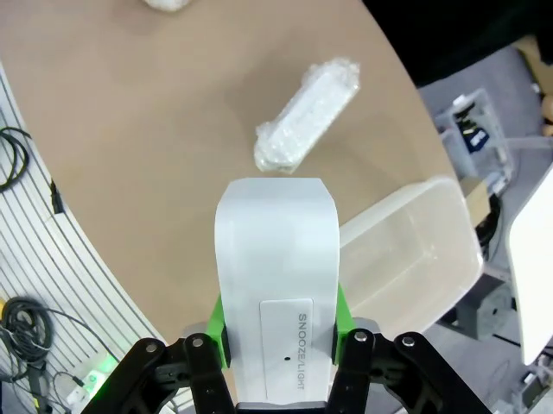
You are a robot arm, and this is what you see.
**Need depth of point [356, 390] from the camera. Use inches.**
3.5 in.

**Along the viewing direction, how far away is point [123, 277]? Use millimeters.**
447 mm.

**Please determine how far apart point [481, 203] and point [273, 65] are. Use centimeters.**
140.0 cm.

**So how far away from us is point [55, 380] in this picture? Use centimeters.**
55.8 cm.

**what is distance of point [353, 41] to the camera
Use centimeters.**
46.2 cm.

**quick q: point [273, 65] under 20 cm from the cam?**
No.

